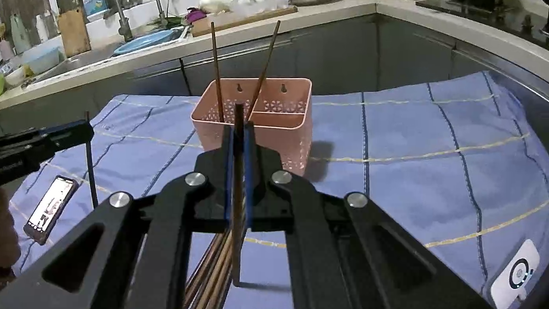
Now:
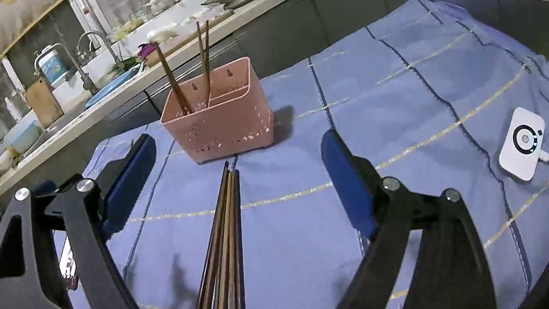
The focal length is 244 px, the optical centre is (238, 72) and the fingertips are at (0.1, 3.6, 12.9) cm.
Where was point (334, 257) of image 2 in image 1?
out of view
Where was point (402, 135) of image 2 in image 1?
[429, 224]
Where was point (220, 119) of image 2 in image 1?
[258, 138]
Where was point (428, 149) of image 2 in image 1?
[445, 251]
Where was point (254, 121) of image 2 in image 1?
[293, 154]
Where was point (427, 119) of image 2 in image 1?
[456, 218]
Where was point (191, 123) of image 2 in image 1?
[224, 129]
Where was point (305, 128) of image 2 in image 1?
[339, 176]
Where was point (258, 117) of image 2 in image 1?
[300, 153]
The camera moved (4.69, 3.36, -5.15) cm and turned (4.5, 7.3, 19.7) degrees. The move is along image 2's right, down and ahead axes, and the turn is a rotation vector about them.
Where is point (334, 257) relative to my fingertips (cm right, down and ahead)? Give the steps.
Match in image 1: out of view, so can't triangulate
Estimated depth ≈ 17.5 cm
Right of the camera ≈ 9.5 cm
Down from the camera ≈ 18.5 cm
Offset = (right, down, depth) - fingertips = (9.5, 18.5, 17.5) - (0.1, 3.6, 12.9) = (9.4, 14.9, 4.6) cm
Between the fingers? no
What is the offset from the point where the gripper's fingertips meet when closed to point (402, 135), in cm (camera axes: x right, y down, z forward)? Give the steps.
Match in image 1: (429, 224)
Lens distortion: too large to triangulate
Estimated depth ≈ 24.9 cm
Right of the camera ≈ 20.7 cm
Down from the camera ≈ 8.0 cm
Offset = (right, down, depth) - fingertips = (20.7, 8.0, 24.9) - (0.1, 3.6, 12.9) = (20.6, 4.4, 12.0) cm
Between the fingers? no
